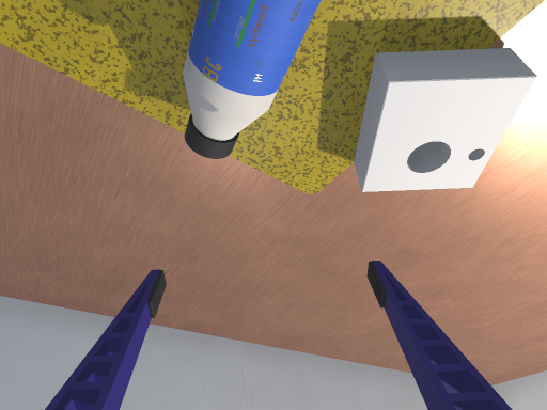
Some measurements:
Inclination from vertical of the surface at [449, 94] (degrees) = 90
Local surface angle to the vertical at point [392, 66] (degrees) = 0
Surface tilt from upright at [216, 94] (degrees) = 72
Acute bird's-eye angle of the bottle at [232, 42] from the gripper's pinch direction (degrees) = 67
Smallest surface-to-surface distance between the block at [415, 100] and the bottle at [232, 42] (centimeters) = 5.0
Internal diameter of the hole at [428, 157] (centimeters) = 2.6
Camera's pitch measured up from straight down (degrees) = 49
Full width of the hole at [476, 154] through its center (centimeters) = 1.0
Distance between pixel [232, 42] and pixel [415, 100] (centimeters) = 10.4
